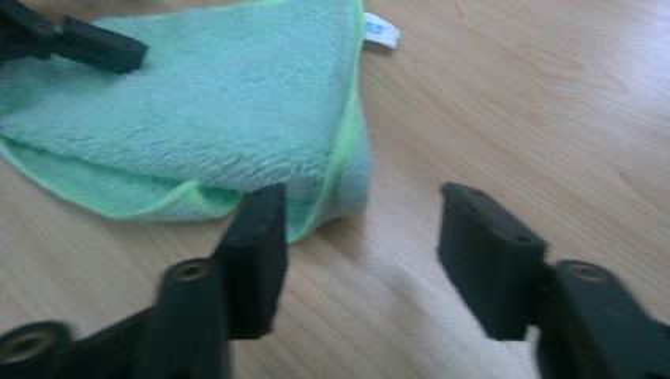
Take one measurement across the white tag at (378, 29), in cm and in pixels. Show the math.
Actual size ≈ 2.1 cm
Edges: (366, 25), (399, 37)
Apparent size = √((399 - 366)² + (37 - 25)²) = 35 px
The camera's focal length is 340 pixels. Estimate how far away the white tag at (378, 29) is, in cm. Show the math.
Depth = focal length · actual size / apparent size = 340 · 2.1 / 35 = 20.4 cm
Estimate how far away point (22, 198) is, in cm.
17.9
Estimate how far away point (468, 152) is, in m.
0.172
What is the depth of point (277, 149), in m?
0.152
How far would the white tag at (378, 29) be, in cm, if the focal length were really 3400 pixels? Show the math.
Depth = focal length · actual size / apparent size = 3400 · 2.1 / 35 = 204.0 cm
